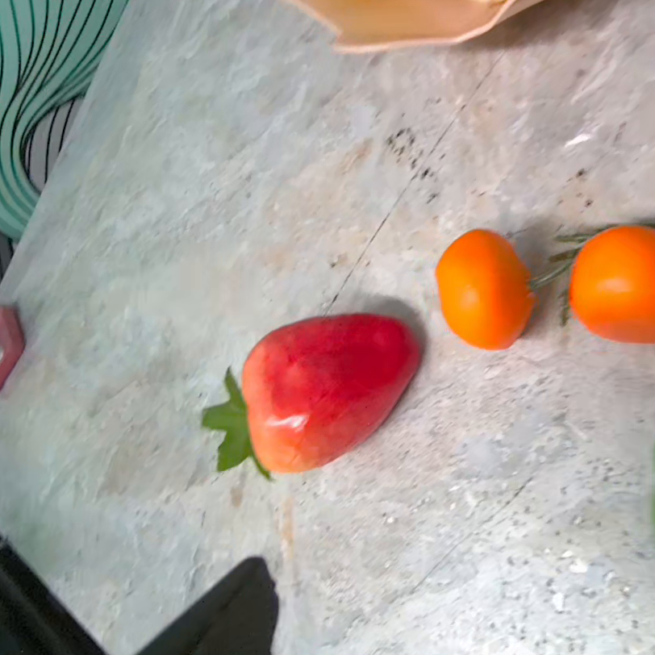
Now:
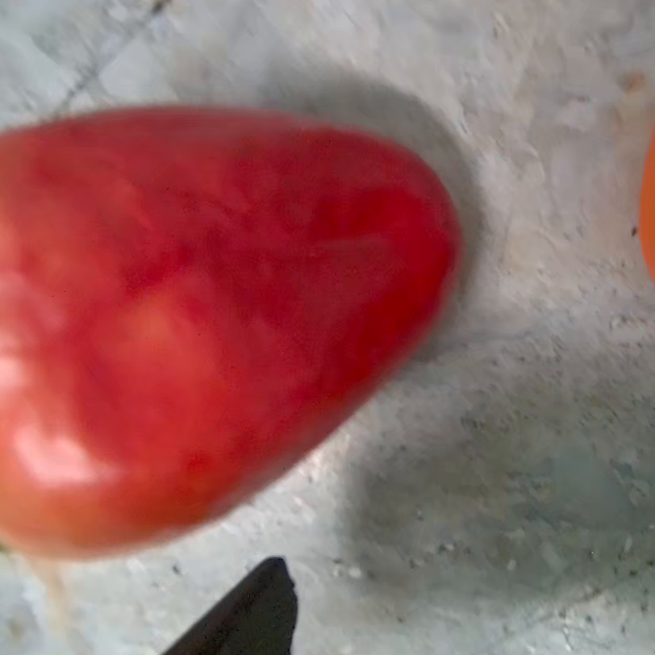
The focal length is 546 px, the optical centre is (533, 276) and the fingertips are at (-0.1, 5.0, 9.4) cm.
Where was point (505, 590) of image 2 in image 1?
[451, 521]
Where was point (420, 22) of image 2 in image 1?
[410, 272]
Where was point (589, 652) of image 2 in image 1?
[491, 555]
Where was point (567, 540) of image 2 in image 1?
[476, 488]
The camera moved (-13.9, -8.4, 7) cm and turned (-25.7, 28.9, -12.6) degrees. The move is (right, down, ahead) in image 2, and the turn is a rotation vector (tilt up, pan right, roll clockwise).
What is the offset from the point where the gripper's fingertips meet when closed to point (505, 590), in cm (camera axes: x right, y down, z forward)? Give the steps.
Same point in image 1: (451, 521)
Lens distortion: small
Without the rotation = (451, 521) rotated by (25.7, -28.9, 12.6) degrees = (102, 223)
Shift in x = 102 - 505 = -403 px
Pixels from centre = 102 - 533 = -431 px
Depth = (focal length × move right - pixels from centre × move ahead) / shift = (546 × (-13.9) - (-431) × 7) / (-403) = (-7589.4 - (-3017)) / (-403) = -4572.4 / (-403) = 11.3 cm
Right of the camera ≈ -0.6 cm
Down from the camera ≈ 6.1 cm
From the fingertips = (right, down, depth) - fingertips = (-0.6, 6.1, 11.3) - (-0.1, 5.0, 9.4) = (-0.5, 1.1, 1.9) cm
Would closing now pinch that exact spot? maybe
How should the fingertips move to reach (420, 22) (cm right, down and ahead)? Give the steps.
Same point in image 1: (410, 272)
Lens distortion: small
Without the rotation = (410, 272) rotated by (25.7, -28.9, 12.6) degrees = (35, -129)
Shift in x = 35 - 420 = -385 px
Pixels from centre = 35 - 533 = -498 px
Depth = (focal length × move right - pixels from centre × move ahead) / shift = (546 × (-13.9) - (-498) × 7) / (-385) = (-7589.4 - (-3486)) / (-385) = -4103.4 / (-385) = 10.7 cm
Right of the camera ≈ -2.2 cm
Down from the camera ≈ -4.6 cm
From the fingertips = (right, down, depth) - fingertips = (-2.2, -4.6, 10.7) - (-0.1, 5.0, 9.4) = (-2.1, -9.6, 1.3) cm
Would closing now pinch that exact spot? no
